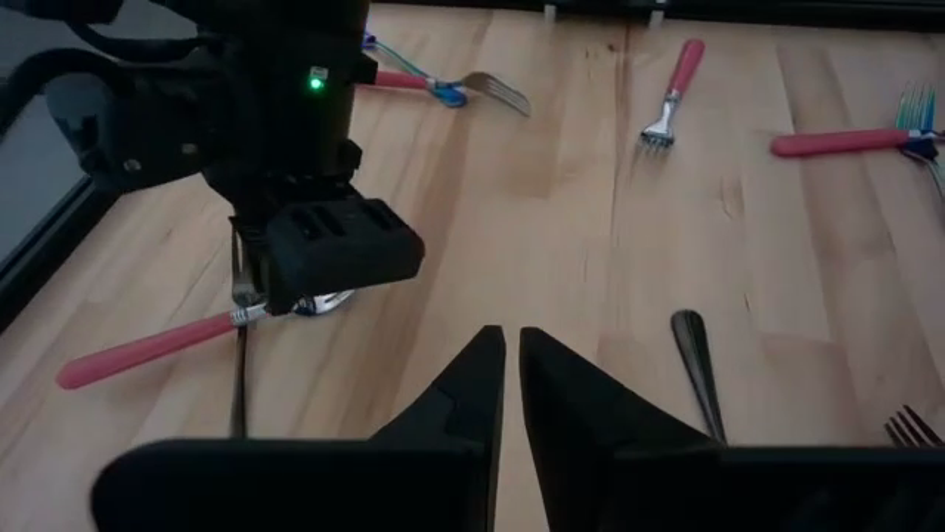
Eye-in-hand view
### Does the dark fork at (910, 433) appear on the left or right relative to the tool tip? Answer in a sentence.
To grasp the dark fork at (910, 433), the jaws have to slide right.

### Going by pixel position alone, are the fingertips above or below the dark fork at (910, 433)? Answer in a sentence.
The fingertips appear above the dark fork at (910, 433) in the camera image.

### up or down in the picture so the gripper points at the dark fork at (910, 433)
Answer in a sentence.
In image space, the end effector points at the dark fork at (910, 433) after moving down.

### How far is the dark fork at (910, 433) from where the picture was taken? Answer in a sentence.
The distance from the camera to the dark fork at (910, 433) comes out to 24.3 cm.

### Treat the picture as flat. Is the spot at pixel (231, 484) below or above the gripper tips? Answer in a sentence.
In the picture, the spot at pixel (231, 484) is below the gripper tips.

